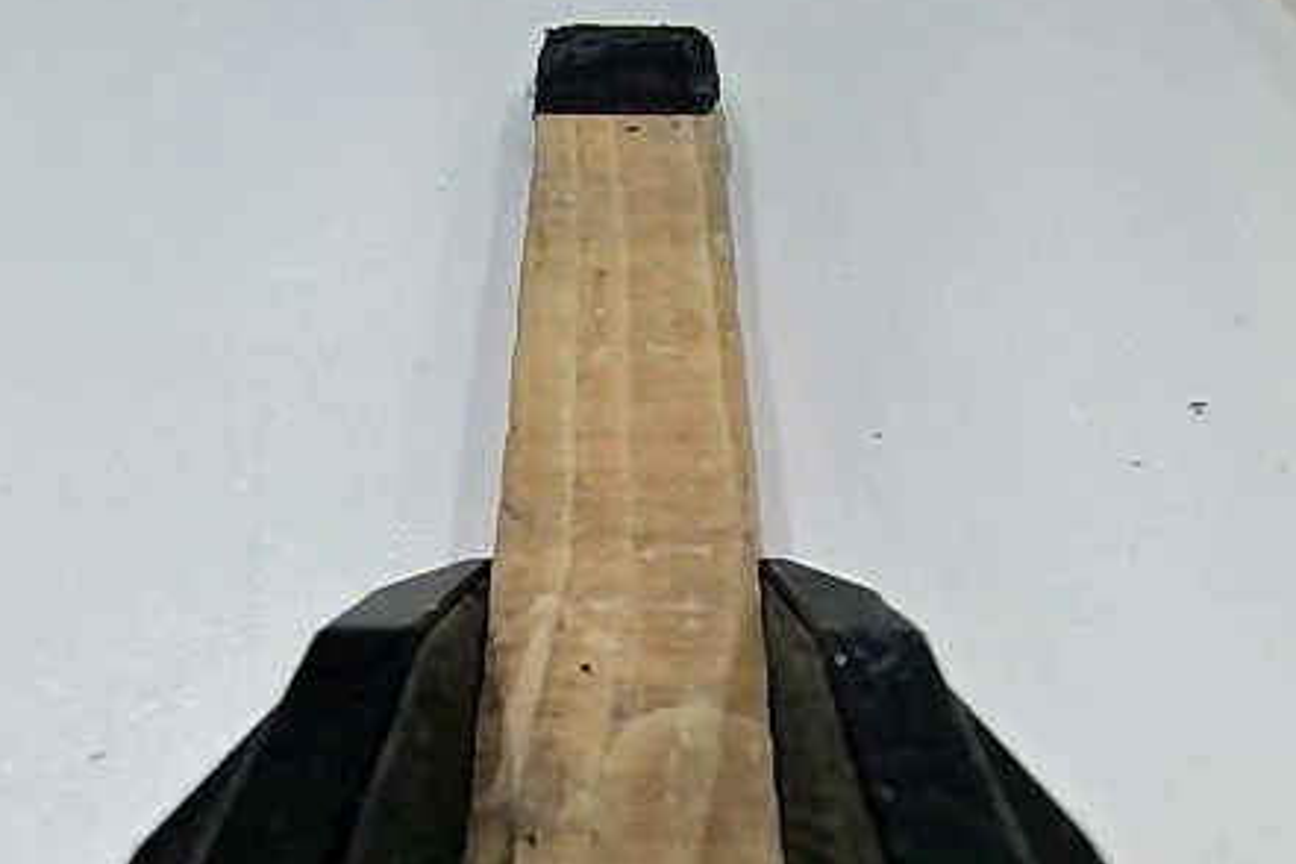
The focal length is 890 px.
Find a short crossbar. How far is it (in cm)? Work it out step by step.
Pixel: (630, 471)
Edges: (495, 551), (759, 551)
Apparent size = 759 - 495 = 264 px
Physical size: about 2.9 cm
Depth = focal length * physical size / apparent size = 890 * 2.9 / 264 = 9.8 cm
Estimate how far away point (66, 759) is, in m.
0.092
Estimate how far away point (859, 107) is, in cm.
14.9
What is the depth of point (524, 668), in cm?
9.1
